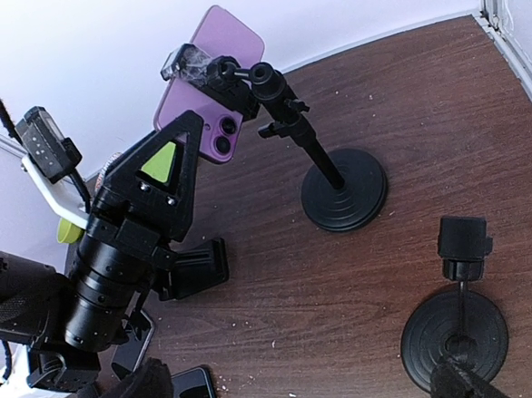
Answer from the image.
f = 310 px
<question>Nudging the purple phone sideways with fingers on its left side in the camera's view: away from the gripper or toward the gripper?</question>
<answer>toward the gripper</answer>
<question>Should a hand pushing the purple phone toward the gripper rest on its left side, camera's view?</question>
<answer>yes</answer>
